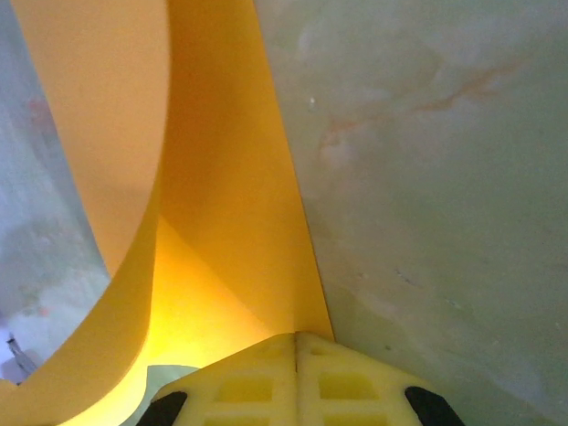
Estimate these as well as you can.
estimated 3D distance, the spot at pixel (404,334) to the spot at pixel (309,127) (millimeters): 46
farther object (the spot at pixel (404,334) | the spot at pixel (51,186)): spot at pixel (51,186)
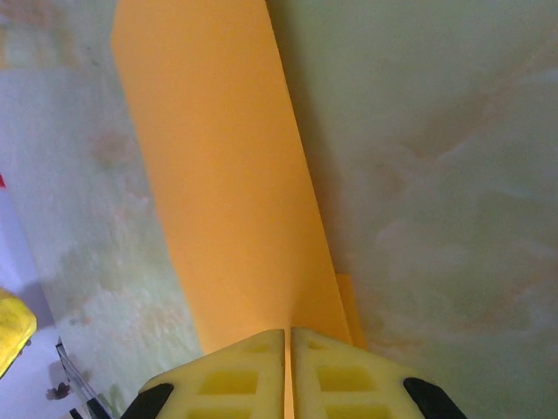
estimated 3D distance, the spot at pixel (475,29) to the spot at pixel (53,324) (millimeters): 789
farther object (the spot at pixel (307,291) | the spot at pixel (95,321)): spot at pixel (95,321)
